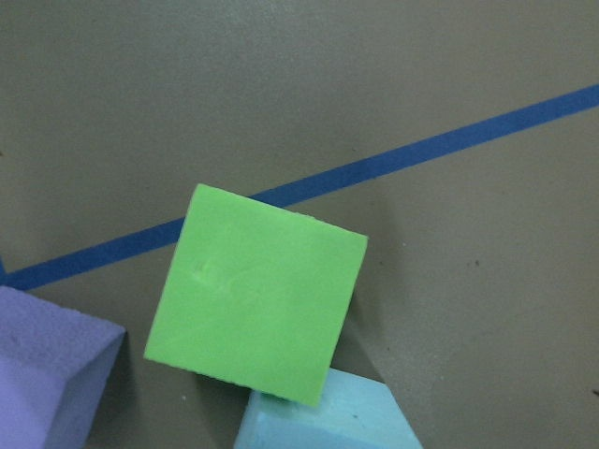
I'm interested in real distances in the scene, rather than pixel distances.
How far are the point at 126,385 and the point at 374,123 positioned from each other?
0.17m

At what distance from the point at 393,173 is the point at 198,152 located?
0.295 ft

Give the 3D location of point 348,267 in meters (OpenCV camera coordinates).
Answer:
(0.016, 0.014, 0.141)

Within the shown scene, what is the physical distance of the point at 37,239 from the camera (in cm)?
19.4

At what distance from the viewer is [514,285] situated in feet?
0.68

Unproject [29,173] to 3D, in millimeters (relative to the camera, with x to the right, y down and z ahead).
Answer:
(-121, -22, 193)

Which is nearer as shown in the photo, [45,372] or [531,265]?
[45,372]

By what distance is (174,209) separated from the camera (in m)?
0.20

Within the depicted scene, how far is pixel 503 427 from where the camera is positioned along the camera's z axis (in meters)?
0.21

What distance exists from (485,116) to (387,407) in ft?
0.45

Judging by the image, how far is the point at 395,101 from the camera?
19.9 cm

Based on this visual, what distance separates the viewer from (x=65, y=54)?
0.625 ft

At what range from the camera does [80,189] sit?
0.637 ft

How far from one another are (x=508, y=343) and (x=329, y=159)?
0.406ft

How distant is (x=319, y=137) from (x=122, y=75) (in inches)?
3.64

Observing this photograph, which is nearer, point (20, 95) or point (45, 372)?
point (45, 372)

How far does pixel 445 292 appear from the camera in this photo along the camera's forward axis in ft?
0.67

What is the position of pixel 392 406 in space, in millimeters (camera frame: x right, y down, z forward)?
(39, 78, 182)

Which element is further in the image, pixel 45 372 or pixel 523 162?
pixel 523 162

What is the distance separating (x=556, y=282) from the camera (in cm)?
20.8

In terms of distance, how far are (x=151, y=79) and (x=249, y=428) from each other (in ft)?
0.50
